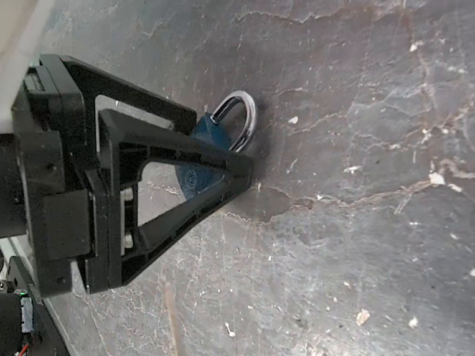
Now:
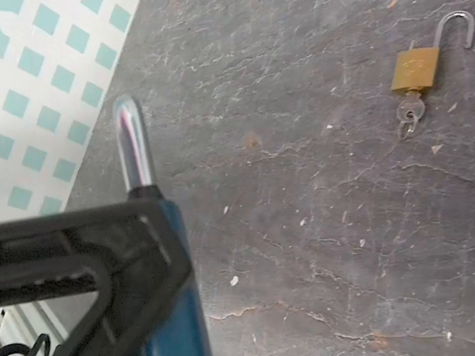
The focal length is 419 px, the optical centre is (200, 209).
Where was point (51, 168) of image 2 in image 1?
hidden
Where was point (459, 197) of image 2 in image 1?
[277, 39]
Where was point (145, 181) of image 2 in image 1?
moved
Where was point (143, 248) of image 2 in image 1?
moved
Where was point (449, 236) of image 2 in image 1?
[267, 83]
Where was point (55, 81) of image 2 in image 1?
out of view
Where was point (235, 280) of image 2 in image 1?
hidden
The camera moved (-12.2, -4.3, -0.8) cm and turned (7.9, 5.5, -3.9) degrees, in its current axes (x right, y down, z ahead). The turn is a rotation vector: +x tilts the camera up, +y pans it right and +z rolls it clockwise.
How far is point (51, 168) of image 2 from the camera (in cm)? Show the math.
Match in image 1: hidden, so can't triangulate
Depth by eye ~ 65.1 cm
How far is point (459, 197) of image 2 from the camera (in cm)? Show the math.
Match in image 1: (277, 39)
Lens distortion: small, but non-square pixels can throw off triangulation
Depth by eye ~ 23.3 cm
